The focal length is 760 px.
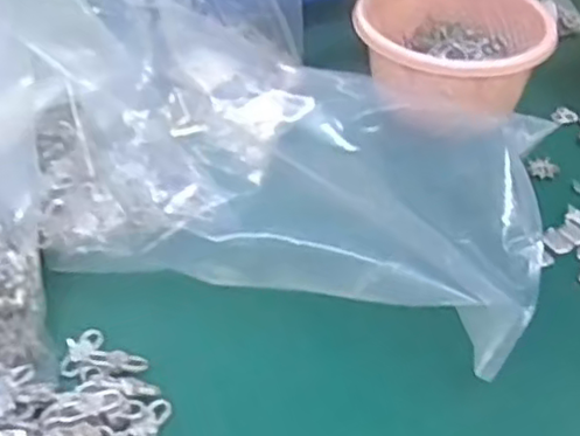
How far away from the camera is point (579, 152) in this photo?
0.59 metres

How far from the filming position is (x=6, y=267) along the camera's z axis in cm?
41.7

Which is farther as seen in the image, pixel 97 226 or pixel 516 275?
pixel 97 226

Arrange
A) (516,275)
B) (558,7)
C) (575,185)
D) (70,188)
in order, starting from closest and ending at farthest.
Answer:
1. (516,275)
2. (70,188)
3. (575,185)
4. (558,7)

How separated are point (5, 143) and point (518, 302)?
0.32m

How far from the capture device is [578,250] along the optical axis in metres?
0.50

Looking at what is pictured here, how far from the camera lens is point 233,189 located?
0.52 m

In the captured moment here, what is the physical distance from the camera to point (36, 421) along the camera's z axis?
15.40 inches

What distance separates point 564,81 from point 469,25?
0.331 ft

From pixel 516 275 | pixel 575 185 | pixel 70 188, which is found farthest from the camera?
pixel 575 185

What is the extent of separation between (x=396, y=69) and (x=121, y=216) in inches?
8.61

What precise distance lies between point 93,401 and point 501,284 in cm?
23.2

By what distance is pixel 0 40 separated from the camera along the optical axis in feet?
1.54

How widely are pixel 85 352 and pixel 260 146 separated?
0.18 m

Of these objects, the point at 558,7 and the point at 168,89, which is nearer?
the point at 168,89

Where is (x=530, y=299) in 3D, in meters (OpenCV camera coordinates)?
(0.141, 0.048, 0.435)

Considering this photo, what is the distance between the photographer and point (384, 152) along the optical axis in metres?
0.52

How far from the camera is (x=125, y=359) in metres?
0.43

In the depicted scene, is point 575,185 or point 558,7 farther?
point 558,7

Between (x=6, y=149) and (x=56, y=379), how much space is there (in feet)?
0.47

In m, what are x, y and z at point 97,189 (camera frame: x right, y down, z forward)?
(-0.120, -0.018, 0.494)

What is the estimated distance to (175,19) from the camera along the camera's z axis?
0.55 m

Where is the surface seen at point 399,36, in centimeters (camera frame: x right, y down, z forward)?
(9.4, -15.4, 63.5)
